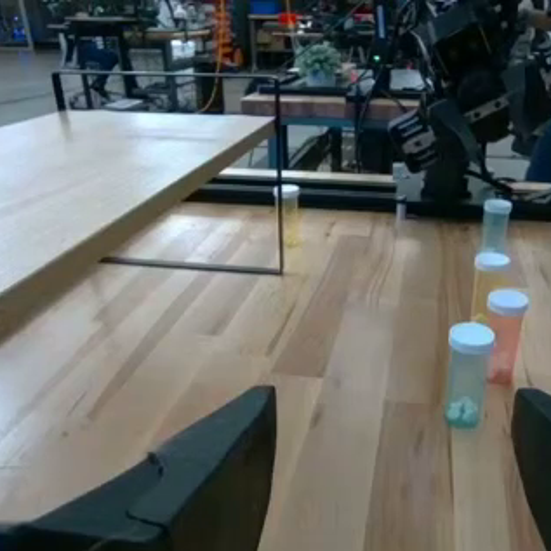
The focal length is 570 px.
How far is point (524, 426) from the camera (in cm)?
10.2
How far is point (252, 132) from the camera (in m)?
0.426
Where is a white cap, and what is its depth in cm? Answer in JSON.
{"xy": [468, 336], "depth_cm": 33.0}
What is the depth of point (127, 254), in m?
0.590
